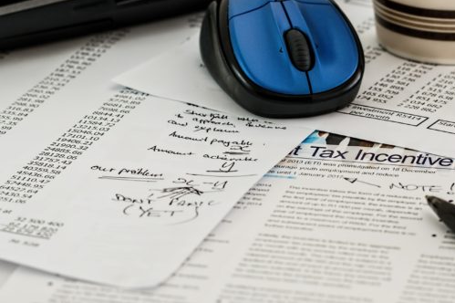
The mouse right button @ 330,47 has a depth from the camera of 22in.
From the viewpoint of this photo, the blue computer mouse is 22in away.
From the camera's viewpoint, the closer of point 90,5 and point 159,193 is point 159,193.
The distance from the camera to the mouse left button @ 266,50 is 22in.
The Euclidean distance from the blue computer mouse @ 282,48 to point 97,204 measures 4in.
From the viewpoint of this photo, the mouse scroll wheel is 22in away.
In camera coordinates, point 153,99 has a depth of 23in.
